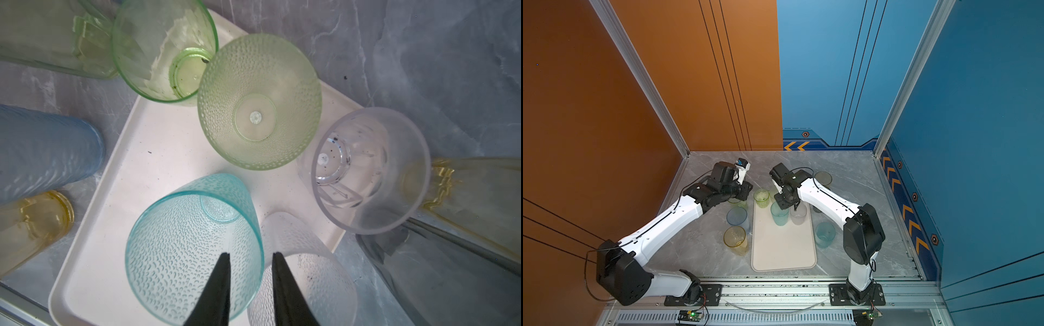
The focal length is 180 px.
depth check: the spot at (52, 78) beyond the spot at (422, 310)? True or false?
true

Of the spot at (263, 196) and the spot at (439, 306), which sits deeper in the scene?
the spot at (263, 196)

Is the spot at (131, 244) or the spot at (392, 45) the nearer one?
the spot at (131, 244)

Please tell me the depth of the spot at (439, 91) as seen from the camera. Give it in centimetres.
21.5 centimeters

